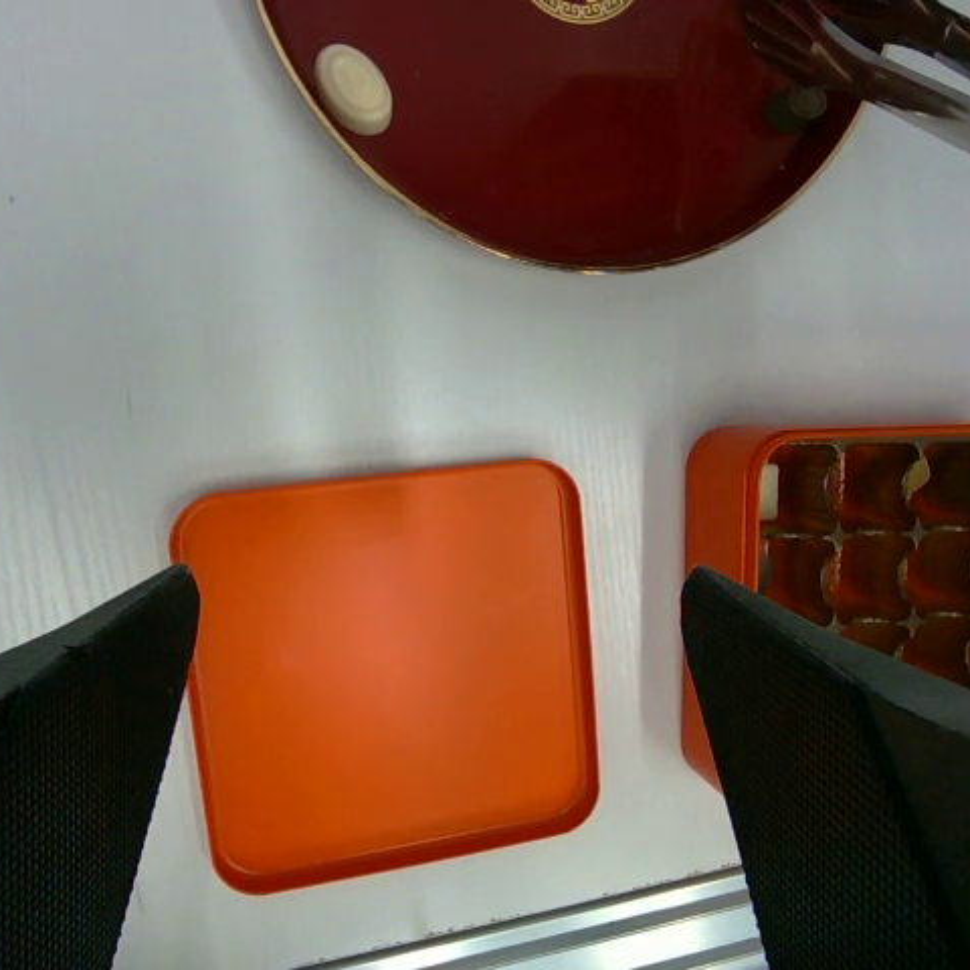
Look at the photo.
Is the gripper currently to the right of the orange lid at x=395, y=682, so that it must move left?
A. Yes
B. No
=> A
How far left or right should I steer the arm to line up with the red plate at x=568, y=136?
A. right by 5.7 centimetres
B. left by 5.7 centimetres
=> A
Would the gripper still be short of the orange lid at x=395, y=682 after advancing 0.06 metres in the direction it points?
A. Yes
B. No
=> A
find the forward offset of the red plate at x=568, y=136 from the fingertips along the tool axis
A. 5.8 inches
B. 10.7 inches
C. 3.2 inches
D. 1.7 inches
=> B
